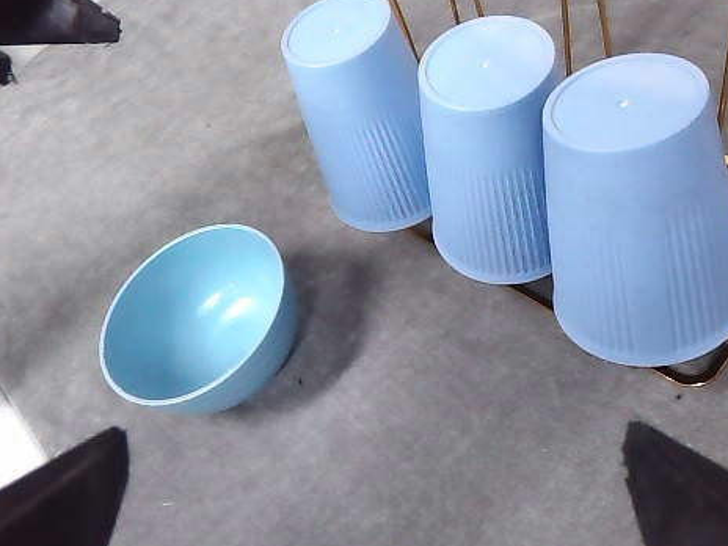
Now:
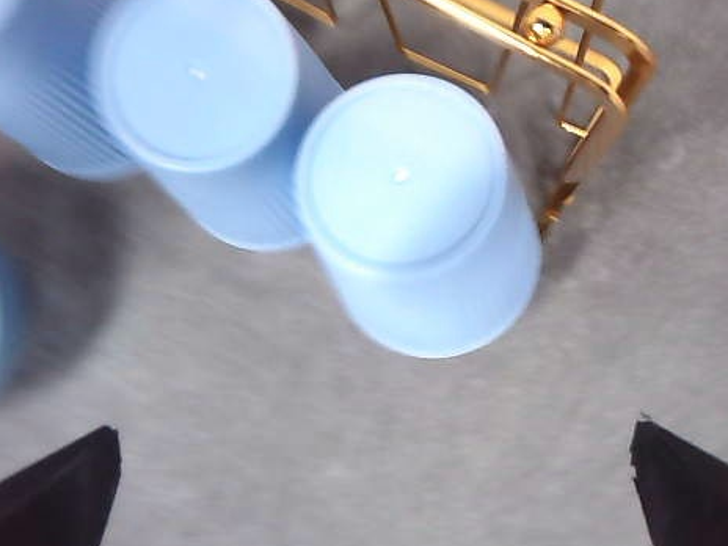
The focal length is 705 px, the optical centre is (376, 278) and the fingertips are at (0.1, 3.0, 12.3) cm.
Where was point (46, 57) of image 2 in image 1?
[383, 94]
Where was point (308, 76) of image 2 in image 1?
[558, 67]
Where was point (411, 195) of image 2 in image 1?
[631, 115]
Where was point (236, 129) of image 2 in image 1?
[502, 90]
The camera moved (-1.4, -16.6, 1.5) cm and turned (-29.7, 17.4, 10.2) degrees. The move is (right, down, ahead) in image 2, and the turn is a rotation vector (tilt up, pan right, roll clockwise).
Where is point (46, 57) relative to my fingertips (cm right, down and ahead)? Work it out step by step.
In image 1: (383, 94)
Lens distortion: small
With the camera's turn undone = (383, 94) rotated by (29.7, -17.4, -10.2) degrees = (28, -417)
Shift in y = -417 - 57 = -474 px
Pixels from centre = -417 - 278 = -695 px
Depth = (focal length · move down - pixels from centre · move ahead) / shift = (705 · (-16.6) - (-695) · 1.5) / (-474) = (-11703 - (-1042.5)) / (-474) = -10660.5 / (-474) = 22.5 cm
Right of the camera = (x - centre x) · depth / focal length = (46 - 376) · 22.5 / 705 = -10.5 cm
Down from the camera = (y - centre y) · depth / focal length = (57 - 278) · 22.5 / 705 = -7.1 cm
Offset = (right, down, depth) - fingertips = (-10.5, -7.1, 22.5) - (0.1, 3.0, 12.3) = (-10.6, -10.1, 10.2) cm
Is that point where the fingertips would close? no
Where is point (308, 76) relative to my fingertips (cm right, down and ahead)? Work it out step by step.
In image 1: (558, 67)
Lens distortion: small
With the camera's turn undone = (558, 67) rotated by (29.7, -17.4, -10.2) degrees = (267, -468)
Shift in y = -468 - 76 = -544 px
Pixels from centre = -468 - 278 = -746 px
Depth = (focal length · move down - pixels from centre · move ahead) / shift = (705 · (-16.6) - (-746) · 1.5) / (-544) = (-11703 - (-1119)) / (-544) = -10584 / (-544) = 19.5 cm
Right of the camera = (x - centre x) · depth / focal length = (308 - 376) · 19.5 / 705 = -1.9 cm
Down from the camera = (y - centre y) · depth / focal length = (76 - 278) · 19.5 / 705 = -5.6 cm
Offset = (right, down, depth) - fingertips = (-1.9, -5.6, 19.5) - (0.1, 3.0, 12.3) = (-2.0, -8.6, 7.2) cm
Is that point where the fingertips would close? no
